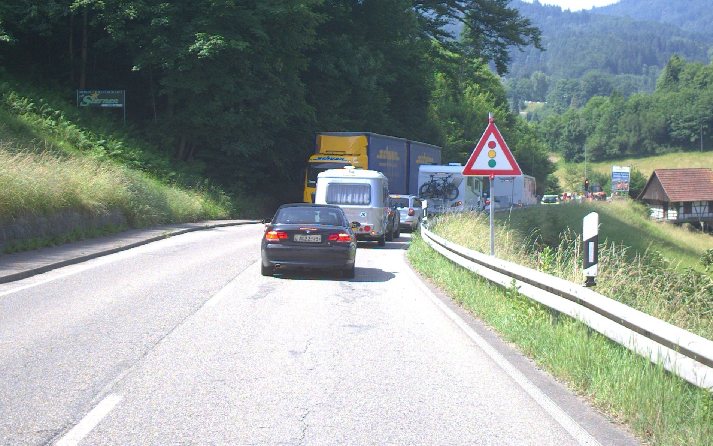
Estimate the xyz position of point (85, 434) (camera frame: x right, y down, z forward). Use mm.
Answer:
(-1721, 1332, 8160)

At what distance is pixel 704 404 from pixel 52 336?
302 inches

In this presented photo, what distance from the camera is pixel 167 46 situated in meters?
53.5

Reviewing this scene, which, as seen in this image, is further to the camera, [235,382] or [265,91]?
[265,91]

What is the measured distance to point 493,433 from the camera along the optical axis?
8.42m

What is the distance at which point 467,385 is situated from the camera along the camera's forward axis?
10493mm

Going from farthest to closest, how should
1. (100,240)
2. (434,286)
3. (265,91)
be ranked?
1. (265,91)
2. (100,240)
3. (434,286)

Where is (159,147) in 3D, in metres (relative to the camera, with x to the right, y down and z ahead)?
(-8.50, -3.22, 55.44)

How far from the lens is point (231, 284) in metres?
21.6

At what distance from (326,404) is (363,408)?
1.07 feet

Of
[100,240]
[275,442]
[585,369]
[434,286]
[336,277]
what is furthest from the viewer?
[100,240]

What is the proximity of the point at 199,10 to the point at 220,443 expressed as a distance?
46.9 metres

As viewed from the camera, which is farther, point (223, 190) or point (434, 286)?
point (223, 190)

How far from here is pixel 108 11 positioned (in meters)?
57.4

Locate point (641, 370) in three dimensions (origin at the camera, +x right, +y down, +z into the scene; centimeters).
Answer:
(193, 99, 871)

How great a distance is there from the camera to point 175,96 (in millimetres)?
66117

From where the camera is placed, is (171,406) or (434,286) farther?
(434,286)

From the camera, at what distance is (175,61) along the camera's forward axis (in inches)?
2086

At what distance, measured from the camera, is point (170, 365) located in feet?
37.5

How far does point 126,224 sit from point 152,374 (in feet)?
89.5

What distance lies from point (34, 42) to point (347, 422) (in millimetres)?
50930

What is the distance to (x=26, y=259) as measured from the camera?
25784mm

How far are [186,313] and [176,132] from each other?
1616 inches
